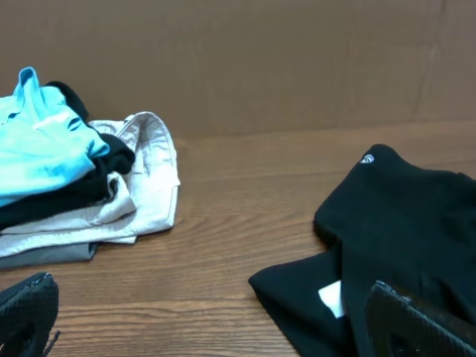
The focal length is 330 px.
Q1. How far is the black fabric @ column 434, row 237 from where the fingertips are, in centimetres?
A1. 33.8 cm

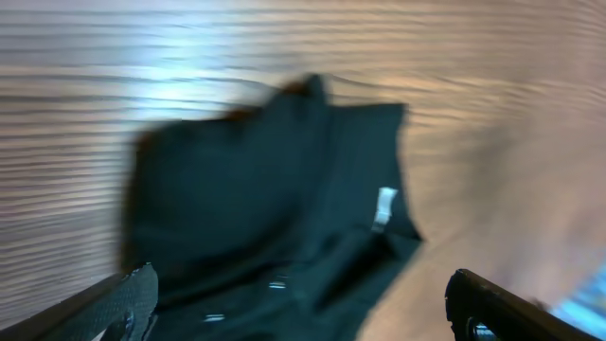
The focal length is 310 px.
Q2. How far is the black fabric @ column 222, row 225 from where the fingertips are, in centimetres?
A2. 8.5 cm

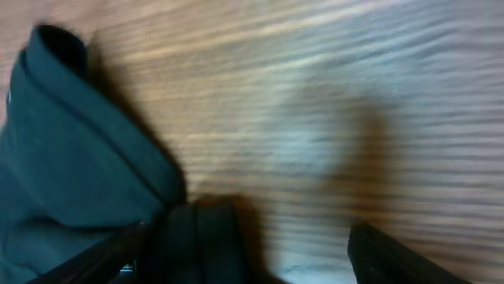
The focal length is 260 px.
Q3. How far is the black fabric @ column 90, row 180 from where the fingertips are, in centimetres?
A3. 8.3 cm

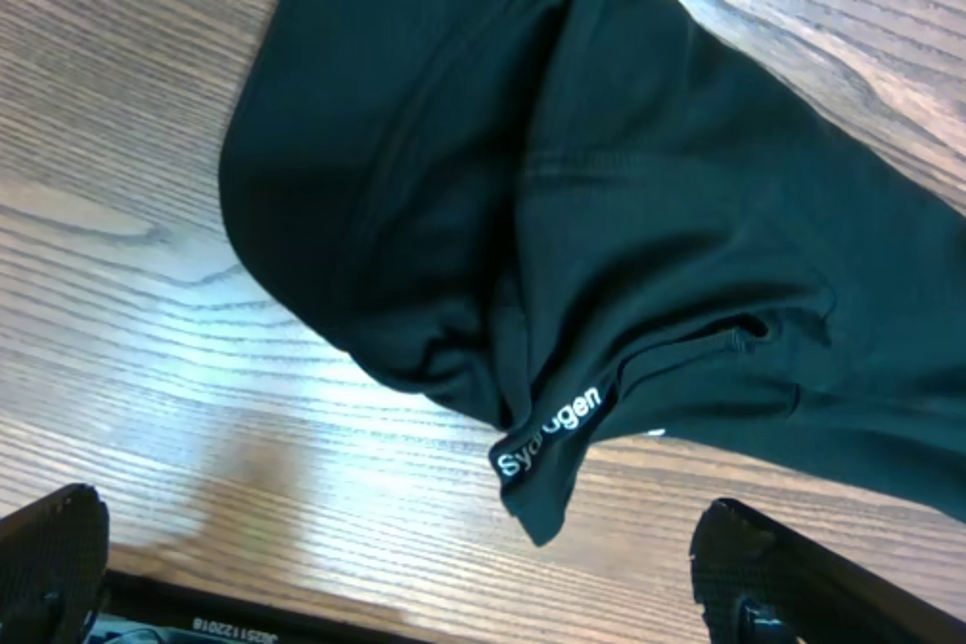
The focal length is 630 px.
Q4. How far is the black fabric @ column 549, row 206 from where the fingertips are, in centimetres?
A4. 14.9 cm

